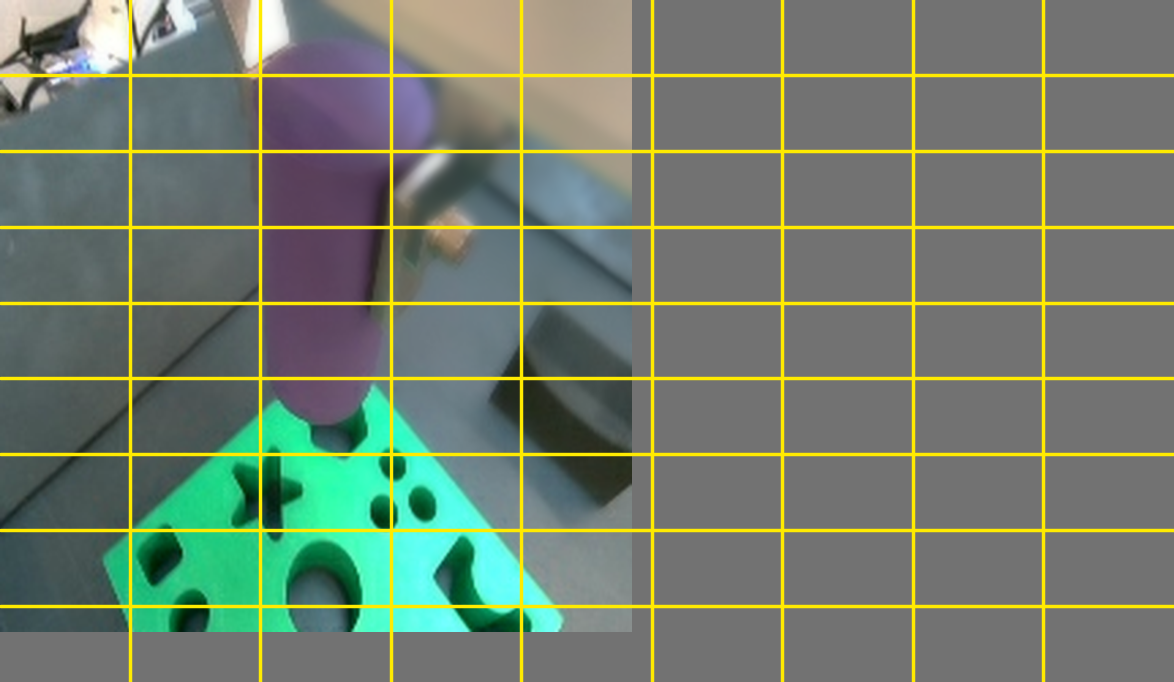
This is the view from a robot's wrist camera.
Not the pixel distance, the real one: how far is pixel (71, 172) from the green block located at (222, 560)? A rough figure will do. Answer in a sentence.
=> The straight-line distance between pixel (71, 172) and the green block located at (222, 560) is 270 millimetres.
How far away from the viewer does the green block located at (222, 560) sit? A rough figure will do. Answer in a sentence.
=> In camera coordinates, the green block located at (222, 560) has a depth of 293 millimetres.
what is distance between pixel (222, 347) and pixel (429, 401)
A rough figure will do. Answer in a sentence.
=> Measured in 3D, the distance from pixel (222, 347) to pixel (429, 401) is 213 millimetres.
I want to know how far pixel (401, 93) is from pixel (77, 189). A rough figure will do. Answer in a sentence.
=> The Euclidean distance from pixel (401, 93) to pixel (77, 189) measures 333 millimetres.
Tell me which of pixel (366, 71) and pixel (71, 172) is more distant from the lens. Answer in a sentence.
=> Ranking pixel (366, 71) and pixel (71, 172) by depth, the farther comes out as pixel (71, 172).
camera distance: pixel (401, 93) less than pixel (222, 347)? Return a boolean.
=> True
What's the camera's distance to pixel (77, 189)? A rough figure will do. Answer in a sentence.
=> The camera's distance to pixel (77, 189) comes out to 360 millimetres.
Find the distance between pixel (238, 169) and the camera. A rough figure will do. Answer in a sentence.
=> The range from the camera to pixel (238, 169) is 455 millimetres.
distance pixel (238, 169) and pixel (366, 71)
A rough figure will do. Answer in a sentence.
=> The Euclidean distance from pixel (238, 169) to pixel (366, 71) measures 348 millimetres.
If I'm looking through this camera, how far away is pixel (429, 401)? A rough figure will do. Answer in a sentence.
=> The camera depth at pixel (429, 401) is 425 millimetres.
